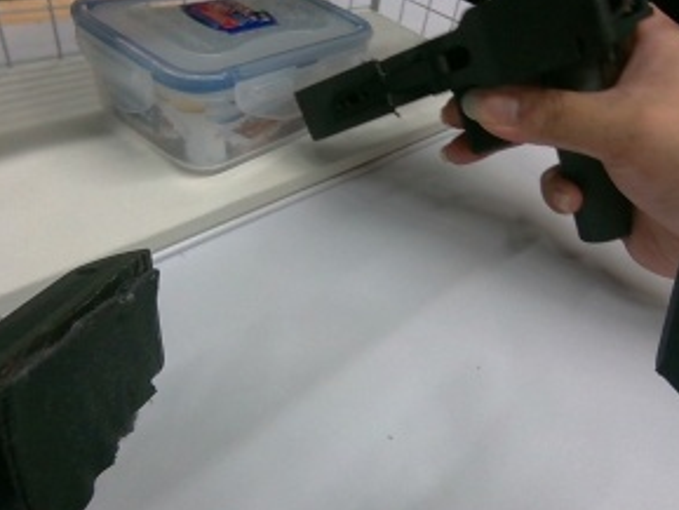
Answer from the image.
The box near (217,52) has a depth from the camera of 218 mm.
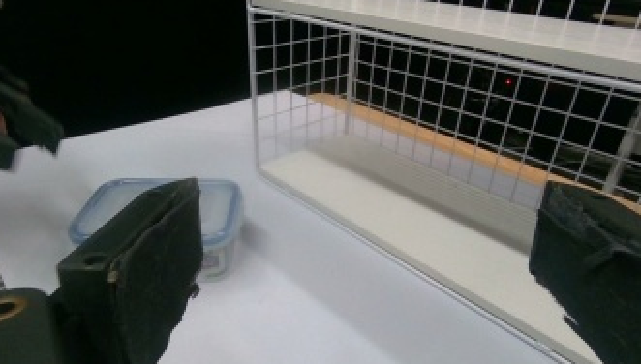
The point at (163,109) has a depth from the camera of 1263 mm.
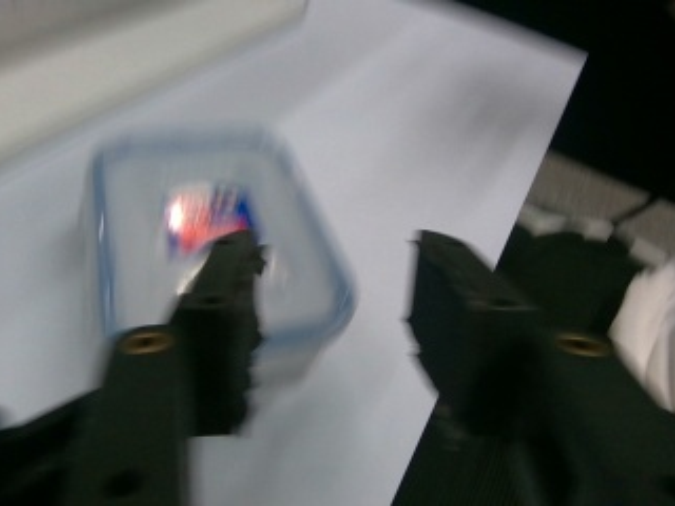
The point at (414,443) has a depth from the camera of 189 mm.
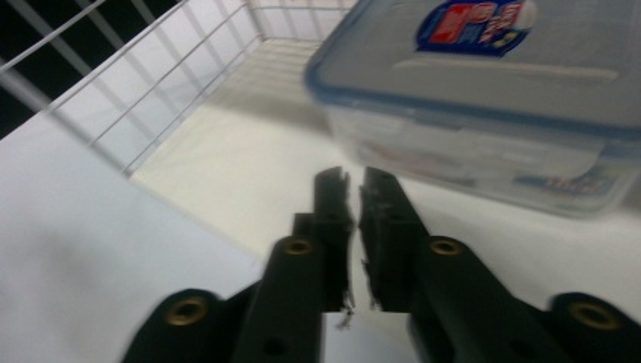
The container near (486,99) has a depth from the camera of 100 mm.
